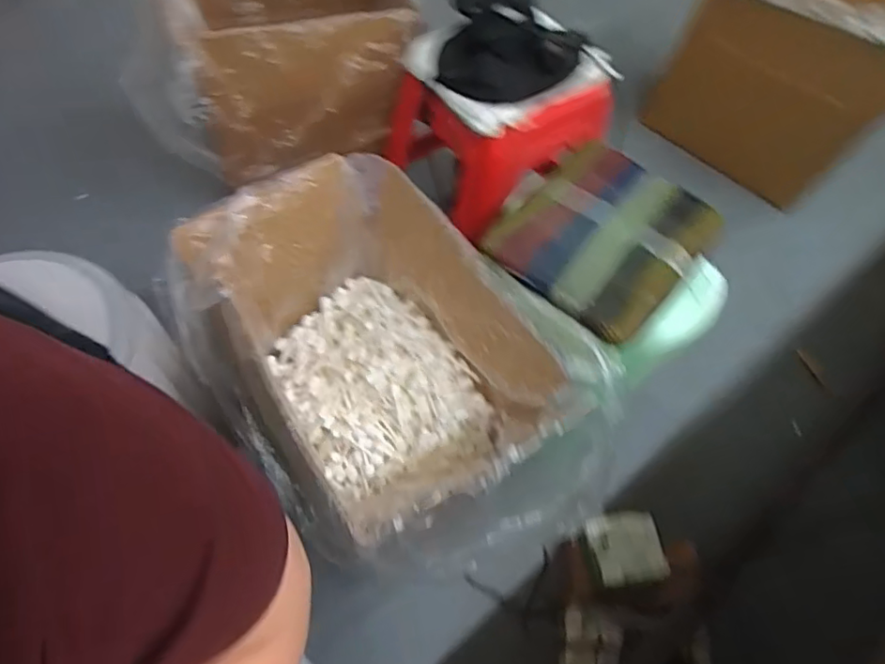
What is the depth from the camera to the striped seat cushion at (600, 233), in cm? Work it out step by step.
Opposite edges: (519, 186), (673, 294)
Actual size across the line of sight ~ 27.3 cm
Size in pixels = sqrt((673 - 519)**2 + (294 - 186)**2) = 188 px
Focal length ~ 580 px
Distance from the camera = focal length * actual size / size in pixels = 580 * 27.3 / 188 = 84.2 cm
